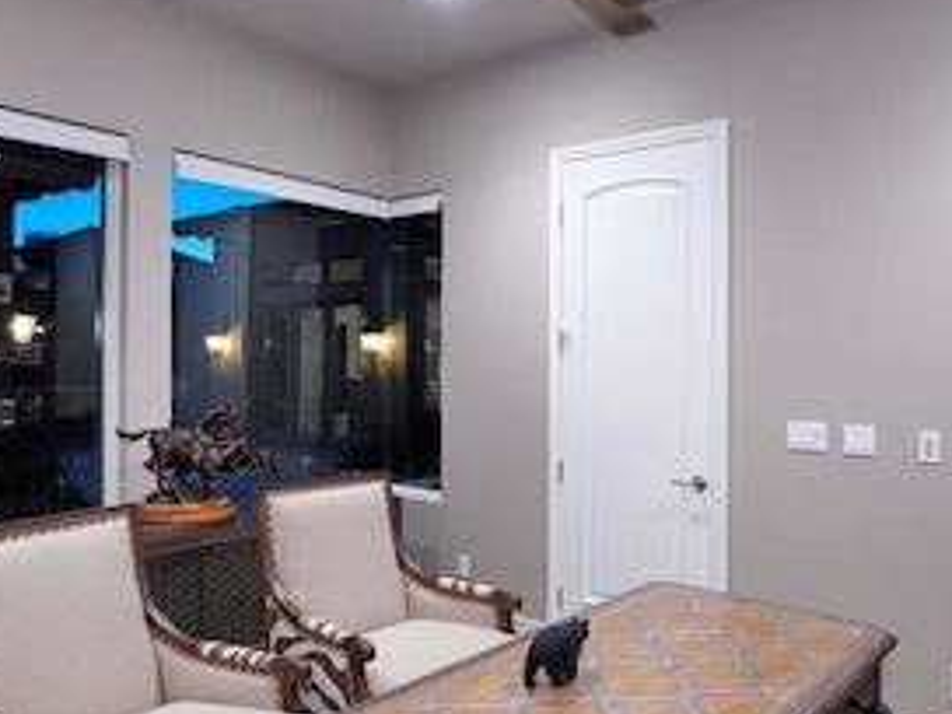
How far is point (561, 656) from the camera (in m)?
1.763
